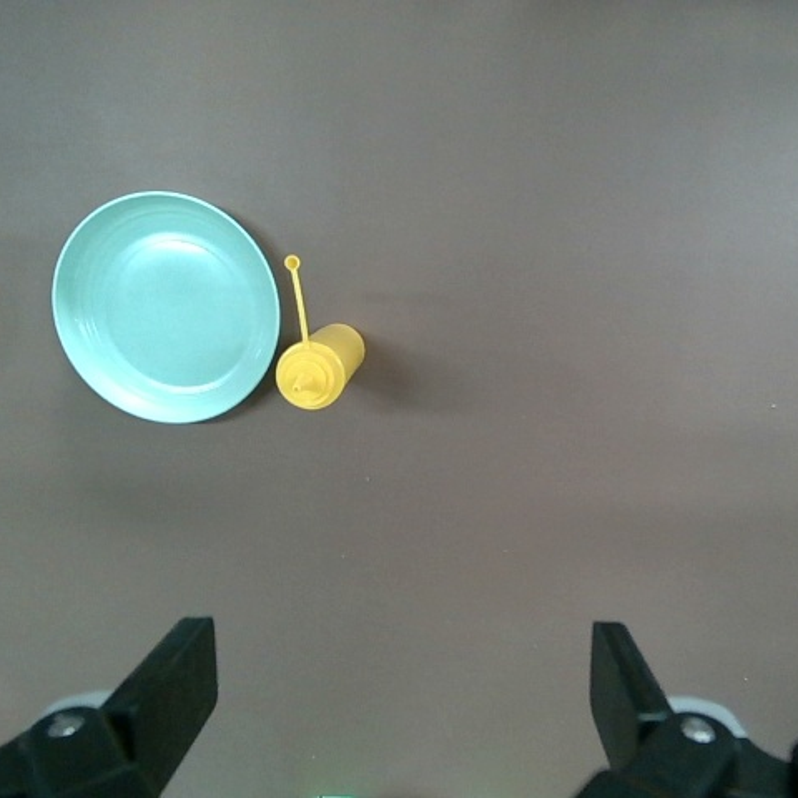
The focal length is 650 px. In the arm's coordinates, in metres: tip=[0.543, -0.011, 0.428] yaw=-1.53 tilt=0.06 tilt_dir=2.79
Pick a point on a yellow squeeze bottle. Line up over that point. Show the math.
Yellow squeeze bottle: pixel (320, 368)
Spot straight below the gripper: (445, 386)
Gap right in the picture ≈ -0.081 m
Gap up in the picture ≈ 0.035 m
Picture right, in the arm's axes = (cos(yaw), sin(yaw)) = (cos(-1.53), sin(-1.53)) = (0.041, -0.999)
Picture up, in the arm's axes = (-sin(yaw), cos(yaw)) = (0.999, 0.041)
Move = gap right × picture right + gap up × picture up = -0.081 × (0.041, -0.999) + 0.035 × (0.999, 0.041) = (0.032, 0.082) m
New position = tip + move = (0.543, -0.011) + (0.032, 0.082) = (0.575, 0.071) m
Distance to move = √(0.032² + 0.082²) = 0.088 m
Lined up to begin with (within 0.02 m)? 0.088 ≥ 0.02, so no
